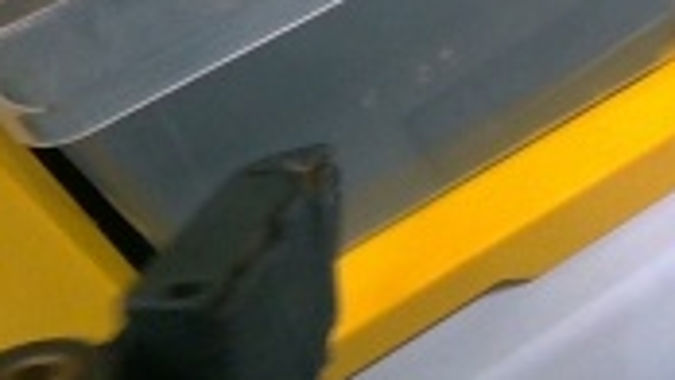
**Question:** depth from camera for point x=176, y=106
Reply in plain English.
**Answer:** The depth of point x=176, y=106 is 11.6 cm.

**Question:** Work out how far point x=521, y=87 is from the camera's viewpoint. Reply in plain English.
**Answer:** The z-distance from the camera to point x=521, y=87 is 14.8 cm.

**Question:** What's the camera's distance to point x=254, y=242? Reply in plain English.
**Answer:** The distance from the camera to point x=254, y=242 is 8.3 cm.

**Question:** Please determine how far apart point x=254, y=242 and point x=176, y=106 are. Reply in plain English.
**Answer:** Point x=254, y=242 and point x=176, y=106 are 3.9 cm apart.

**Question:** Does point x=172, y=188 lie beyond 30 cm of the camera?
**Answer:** no

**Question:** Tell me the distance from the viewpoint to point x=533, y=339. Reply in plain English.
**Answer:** Point x=533, y=339 sits 16.8 cm from the camera.

